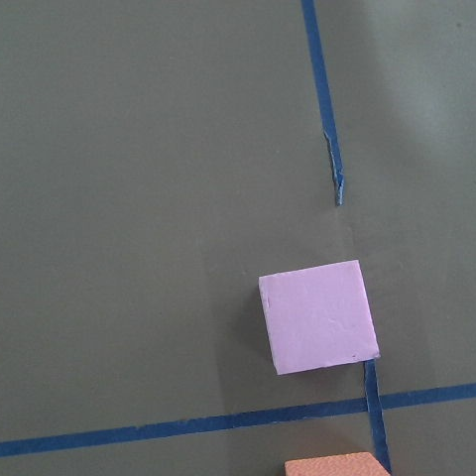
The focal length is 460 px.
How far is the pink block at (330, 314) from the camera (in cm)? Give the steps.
True size ≈ 6.2 cm
Edge pixels: (266, 327), (368, 307)
Size in the image = √((368 − 266)² + (327 − 307)²) = 104 px
Distance = focal length × true size ÷ size in the image = 460 × 6.2 ÷ 104 = 27.4 cm
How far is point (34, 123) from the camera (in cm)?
35.7
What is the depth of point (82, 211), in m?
0.345
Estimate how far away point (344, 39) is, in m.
0.371
